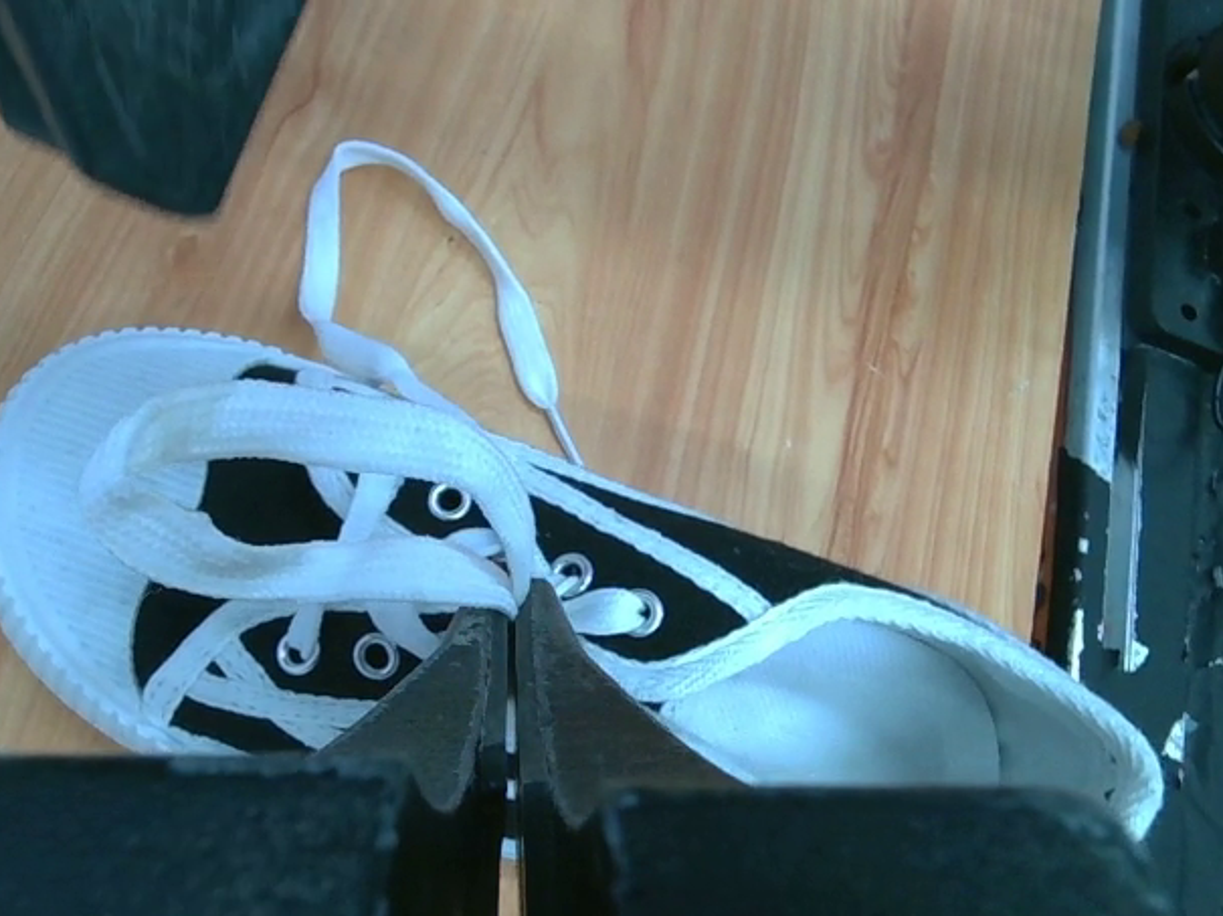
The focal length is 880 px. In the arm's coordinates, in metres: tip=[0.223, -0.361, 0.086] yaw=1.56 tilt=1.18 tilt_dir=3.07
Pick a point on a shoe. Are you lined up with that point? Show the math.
Shoe: pixel (247, 516)
Spot straight below the gripper: (470, 645)
Error right in the image: about -0.050 m
Error up in the image: about 0.018 m
Image right, in the arm's axes = (cos(yaw), sin(yaw)) = (cos(1.56), sin(1.56)) = (0.011, 1.000)
Image up, in the arm's axes = (-sin(yaw), cos(yaw)) = (-1.000, 0.011)
Move = error right * image right + error up * image up = -0.050 * (0.011, 1.000) + 0.018 * (-1.000, 0.011) = (-0.019, -0.050) m
Target = tip + move = (0.223, -0.361) + (-0.019, -0.050) = (0.204, -0.411) m
Length of the move = sqrt((-0.019)^2 + (-0.050)^2) = 0.053 m
Lined up (within 0.02 m)? 0.053 >= 0.02, so no
